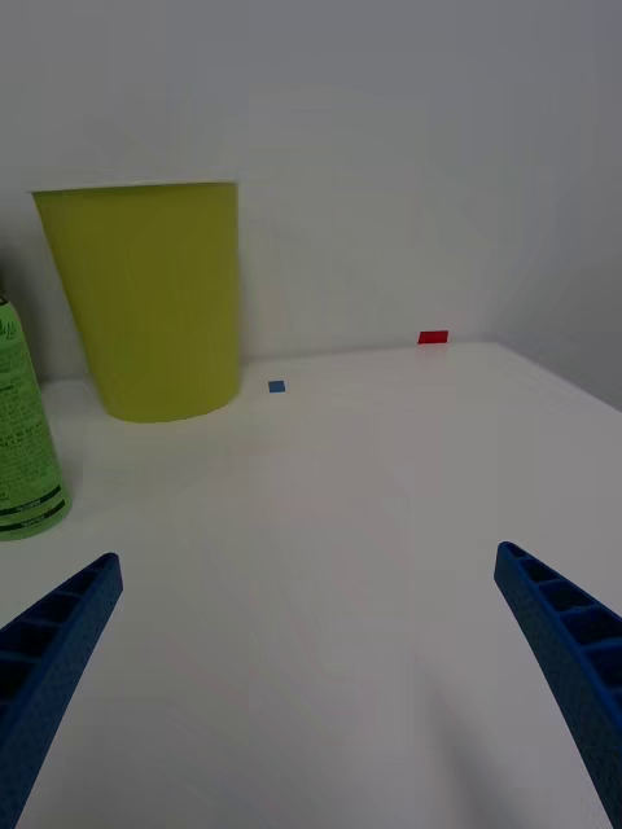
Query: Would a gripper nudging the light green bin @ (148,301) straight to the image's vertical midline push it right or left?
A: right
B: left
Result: A
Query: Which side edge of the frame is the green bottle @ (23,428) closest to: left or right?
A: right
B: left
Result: B
